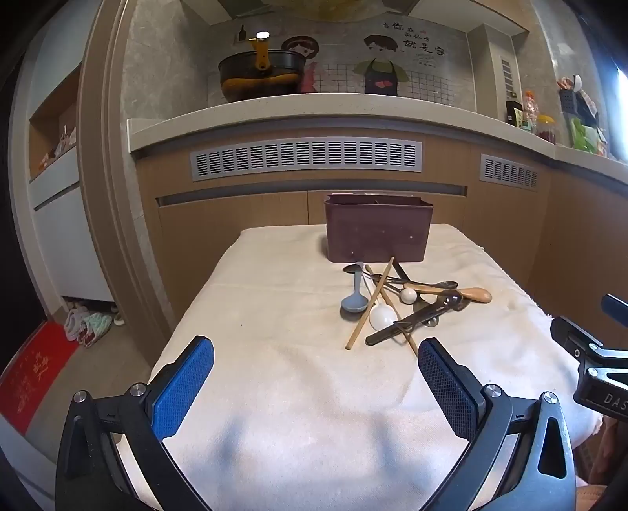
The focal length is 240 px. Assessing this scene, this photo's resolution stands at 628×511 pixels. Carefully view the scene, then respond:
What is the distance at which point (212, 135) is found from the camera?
501 mm

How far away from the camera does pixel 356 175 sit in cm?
55.1

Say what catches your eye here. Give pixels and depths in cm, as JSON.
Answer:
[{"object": "counter", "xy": [314, 114], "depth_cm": 46.8}, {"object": "cloth-covered table", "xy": [275, 393], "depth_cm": 19.6}, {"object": "blue-grey spoon", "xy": [354, 301], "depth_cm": 30.4}, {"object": "wooden spoon", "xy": [463, 293], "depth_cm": 30.0}, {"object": "dark pot", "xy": [261, 77], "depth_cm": 55.5}, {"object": "white spoon", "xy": [383, 317], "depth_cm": 27.8}]

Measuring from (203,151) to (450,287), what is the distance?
2.027 ft

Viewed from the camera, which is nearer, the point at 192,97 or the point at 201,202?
the point at 201,202

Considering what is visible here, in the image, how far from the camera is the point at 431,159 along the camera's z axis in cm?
51.9

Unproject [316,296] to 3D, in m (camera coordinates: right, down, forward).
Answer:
(0.002, 0.042, 0.333)

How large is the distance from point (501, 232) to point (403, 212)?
50.5 cm

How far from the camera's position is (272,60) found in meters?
0.521

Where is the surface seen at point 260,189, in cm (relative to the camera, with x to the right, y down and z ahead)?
(-13.8, -19.1, 57.5)

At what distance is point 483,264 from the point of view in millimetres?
363

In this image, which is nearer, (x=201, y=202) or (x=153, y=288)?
(x=201, y=202)

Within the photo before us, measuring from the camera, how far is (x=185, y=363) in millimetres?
84

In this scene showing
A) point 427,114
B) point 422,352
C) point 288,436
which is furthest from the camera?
point 427,114

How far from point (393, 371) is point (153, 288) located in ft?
2.385

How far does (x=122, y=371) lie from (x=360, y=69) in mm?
1726

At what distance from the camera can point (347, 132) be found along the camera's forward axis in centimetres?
50.2

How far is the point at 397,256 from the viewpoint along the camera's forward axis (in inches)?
16.03
